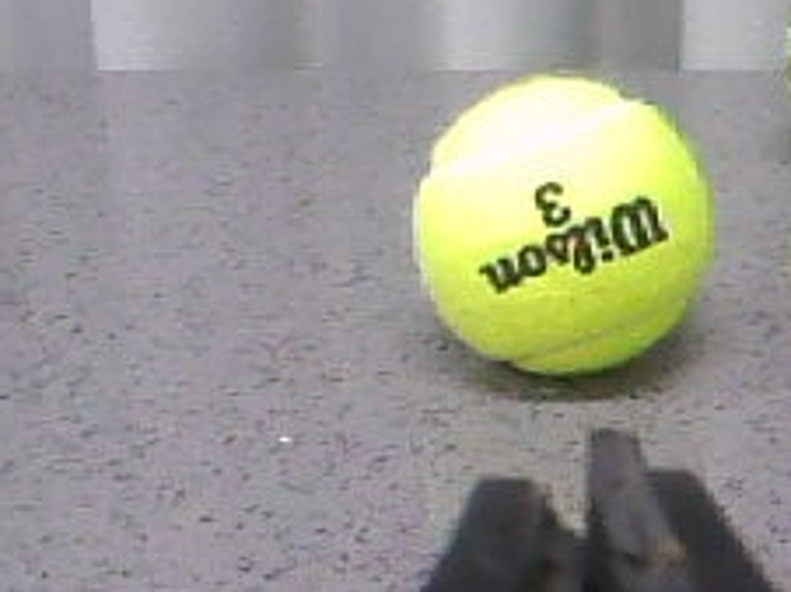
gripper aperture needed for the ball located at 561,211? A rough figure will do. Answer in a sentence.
The breadth of the ball located at 561,211 is about 7 centimeters.
